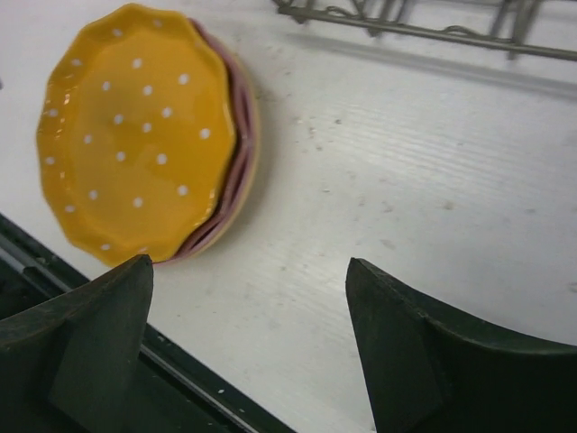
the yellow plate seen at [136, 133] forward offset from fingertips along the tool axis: 16.4 cm
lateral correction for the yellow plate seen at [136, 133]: Left
